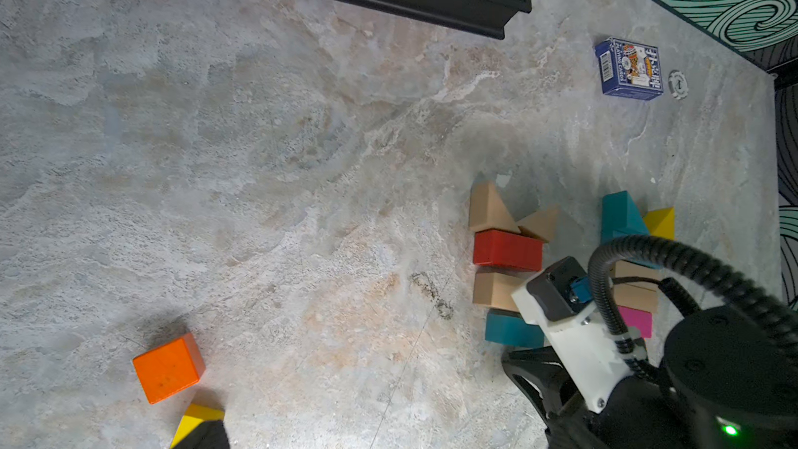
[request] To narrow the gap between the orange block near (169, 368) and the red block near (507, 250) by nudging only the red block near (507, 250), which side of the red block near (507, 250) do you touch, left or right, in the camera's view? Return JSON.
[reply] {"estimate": "right"}
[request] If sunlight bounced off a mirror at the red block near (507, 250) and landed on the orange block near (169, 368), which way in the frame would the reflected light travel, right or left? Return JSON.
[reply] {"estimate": "left"}
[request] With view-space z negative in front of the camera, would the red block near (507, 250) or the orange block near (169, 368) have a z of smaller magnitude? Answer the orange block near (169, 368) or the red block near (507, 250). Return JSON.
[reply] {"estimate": "the orange block"}
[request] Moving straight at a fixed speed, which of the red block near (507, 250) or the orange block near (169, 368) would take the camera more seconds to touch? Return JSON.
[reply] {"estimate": "the red block"}
